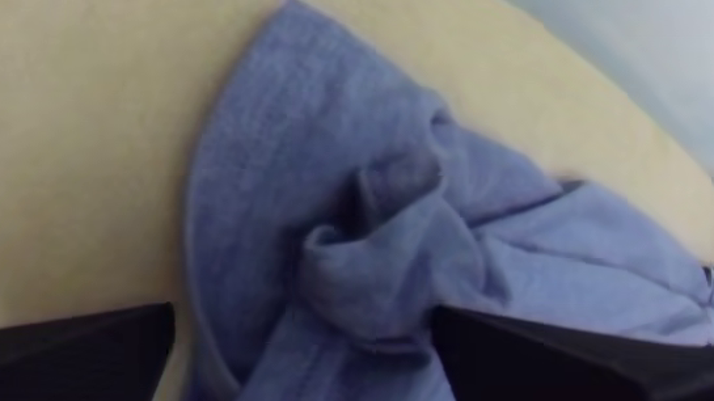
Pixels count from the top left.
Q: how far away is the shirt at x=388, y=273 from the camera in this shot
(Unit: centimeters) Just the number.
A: 11.5
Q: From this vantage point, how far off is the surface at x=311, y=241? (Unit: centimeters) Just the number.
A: 11.5
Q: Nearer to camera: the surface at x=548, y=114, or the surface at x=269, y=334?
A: surface at x=269, y=334
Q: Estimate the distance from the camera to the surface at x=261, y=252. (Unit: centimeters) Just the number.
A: 11.8
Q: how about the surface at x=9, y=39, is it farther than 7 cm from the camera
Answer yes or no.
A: yes
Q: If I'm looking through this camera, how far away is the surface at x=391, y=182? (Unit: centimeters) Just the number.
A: 12.8
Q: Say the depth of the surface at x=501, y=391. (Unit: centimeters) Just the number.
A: 8.1
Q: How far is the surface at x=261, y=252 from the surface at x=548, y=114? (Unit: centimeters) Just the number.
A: 17.2
